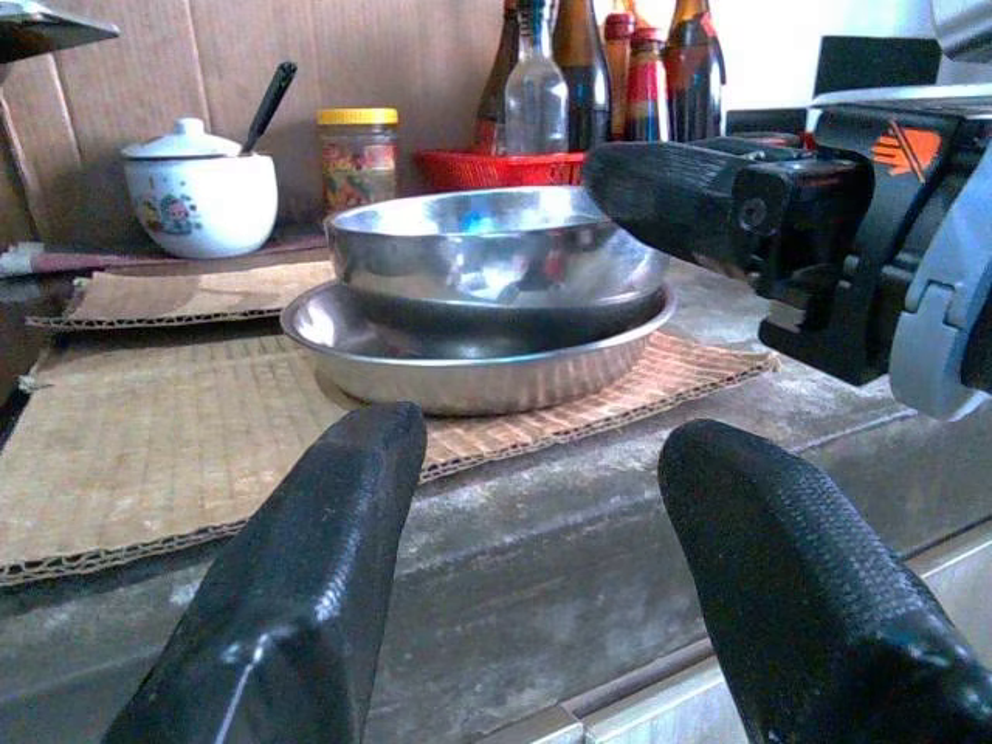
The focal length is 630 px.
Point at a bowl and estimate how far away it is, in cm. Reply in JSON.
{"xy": [470, 262], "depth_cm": 21.3}
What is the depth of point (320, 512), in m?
0.067
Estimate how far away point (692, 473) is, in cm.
9.6
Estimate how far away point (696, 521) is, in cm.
9.3
